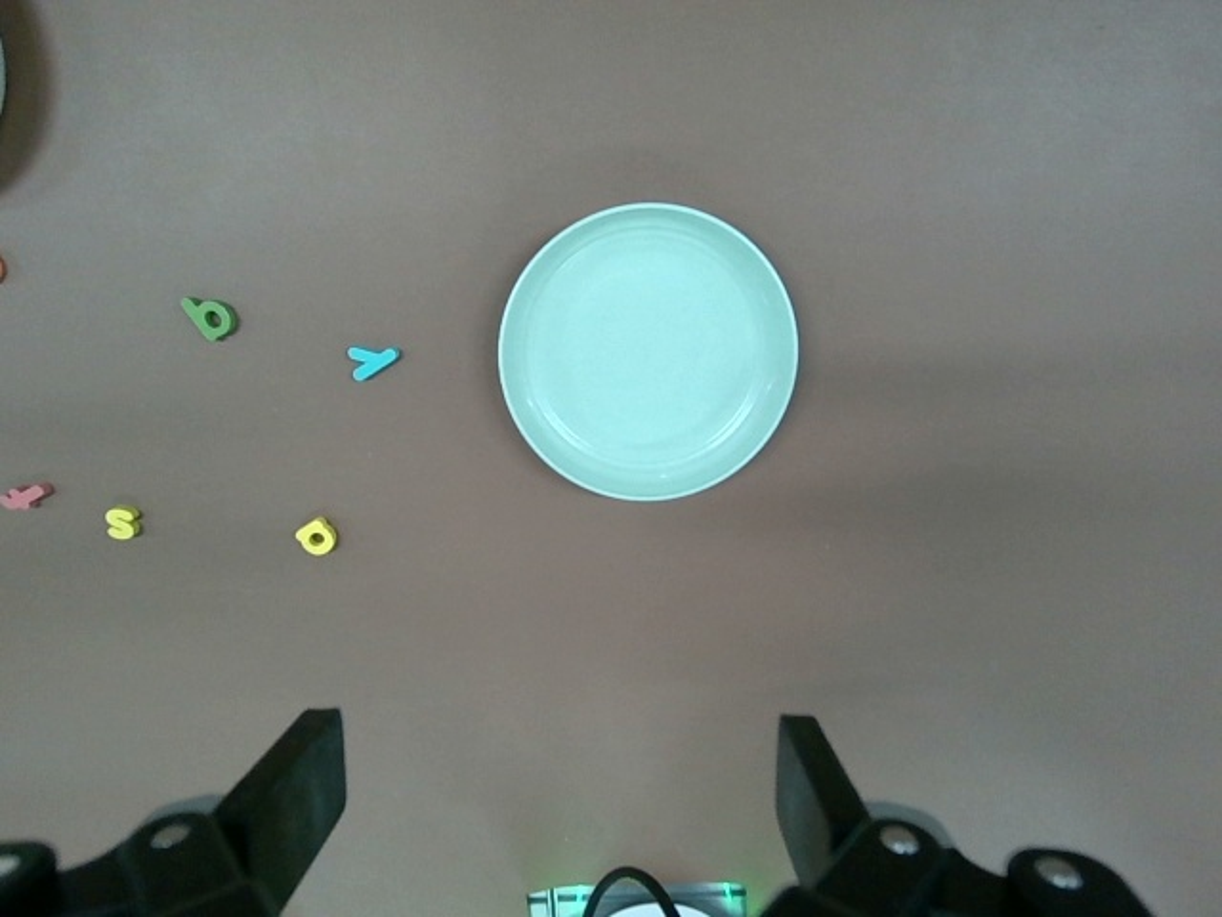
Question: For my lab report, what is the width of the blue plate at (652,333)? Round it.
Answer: roughly 20 cm

